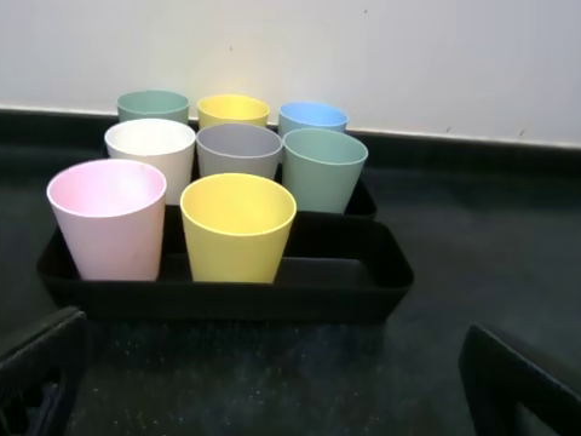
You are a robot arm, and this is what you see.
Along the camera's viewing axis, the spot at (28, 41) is 39.9 cm out.
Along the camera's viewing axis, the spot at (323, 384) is 25.4 cm out.
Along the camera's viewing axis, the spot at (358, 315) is 29.3 cm out.
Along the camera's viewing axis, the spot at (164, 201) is 26.2 cm out.
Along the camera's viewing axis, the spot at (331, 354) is 27.5 cm out.
